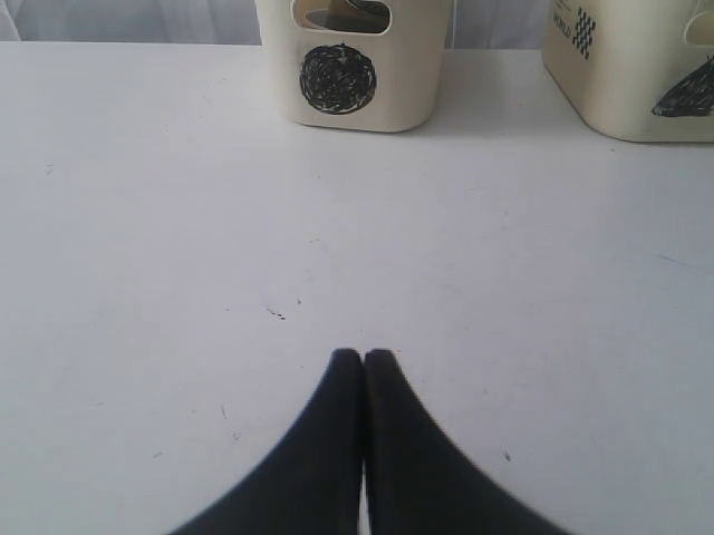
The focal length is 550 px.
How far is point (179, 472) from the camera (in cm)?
25.0
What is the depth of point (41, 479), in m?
0.246
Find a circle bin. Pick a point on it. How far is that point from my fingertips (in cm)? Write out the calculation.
Where the fingertips would meet: at (362, 389), depth ≈ 12.0 cm
Circle bin: at (358, 78), depth ≈ 46.1 cm
Ahead = object depth − fingertip depth = 46.1 − 12.0 = 34.1 cm
Right of the fingertips ≈ 0.1 cm
Down from the fingertips ≈ -17.0 cm
Straight-line distance = √(ahead² + right² + down²) = √(34.1² + 0.1² + (-17.0)²) = 38.1 cm
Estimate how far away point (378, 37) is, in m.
0.435
